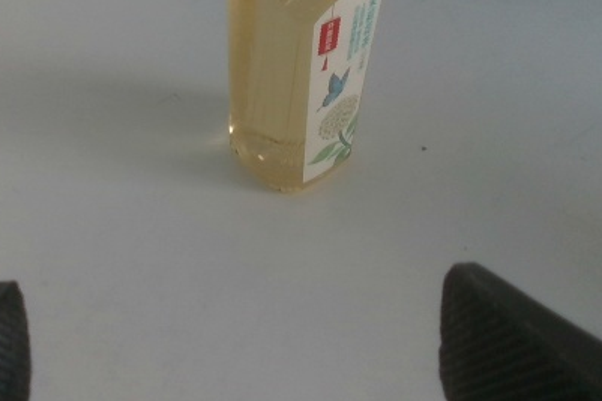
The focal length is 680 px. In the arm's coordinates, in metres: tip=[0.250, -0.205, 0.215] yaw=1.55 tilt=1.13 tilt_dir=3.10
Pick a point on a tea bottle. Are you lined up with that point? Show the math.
Tea bottle: pixel (308, 44)
Going straight down, the gripper lands: below the image
Error right in the image ≈ 0.039 m
Error up in the image ≈ 0.182 m
Image right, in the arm's axes = (cos(yaw), sin(yaw)) = (cos(1.55), sin(1.55)) = (0.021, 1.000)
Image up, in the arm's axes = (-sin(yaw), cos(yaw)) = (-1.000, 0.021)
Move = error right × image right + error up × image up = 0.039 × (0.021, 1.000) + 0.182 × (-1.000, 0.021) = (-0.181, 0.043) m
New position = tip + move = (0.250, -0.205) + (-0.181, 0.043) = (0.069, -0.162) m
Length of the move = √((-0.181)² + 0.043²) = 0.186 m
Lined up (within 0.02 m)? 0.186 ≥ 0.02, so no
